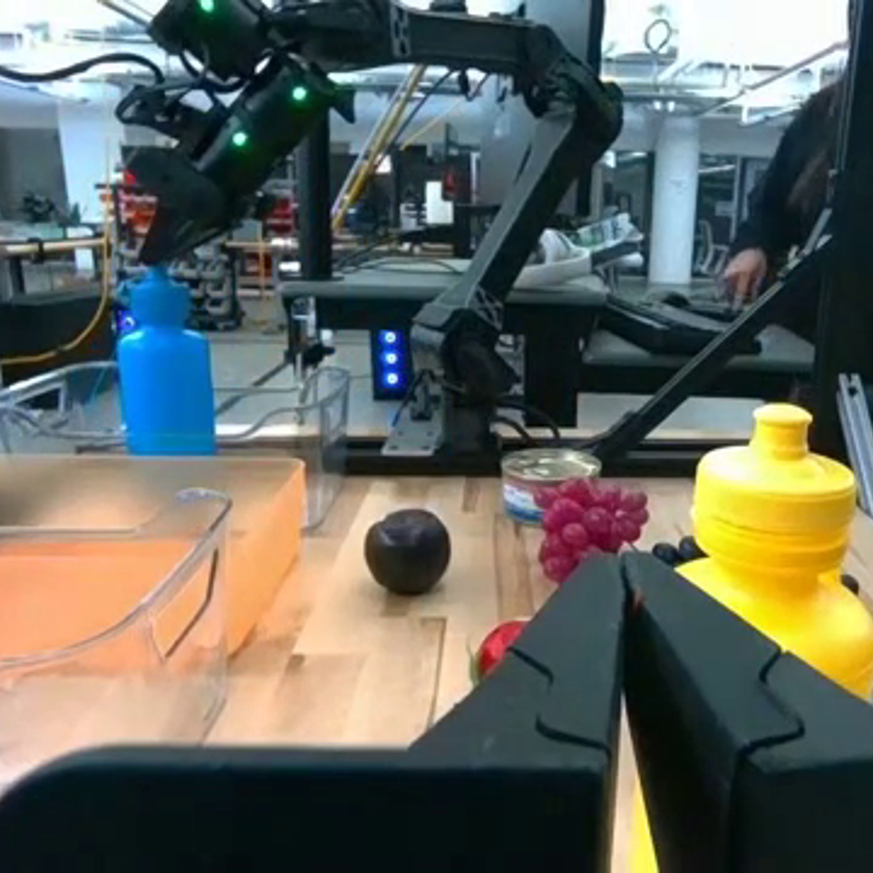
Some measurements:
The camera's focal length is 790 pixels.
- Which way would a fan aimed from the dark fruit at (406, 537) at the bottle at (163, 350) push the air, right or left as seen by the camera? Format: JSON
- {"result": "left"}
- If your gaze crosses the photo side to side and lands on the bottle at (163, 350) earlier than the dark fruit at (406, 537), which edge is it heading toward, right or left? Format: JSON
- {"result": "right"}
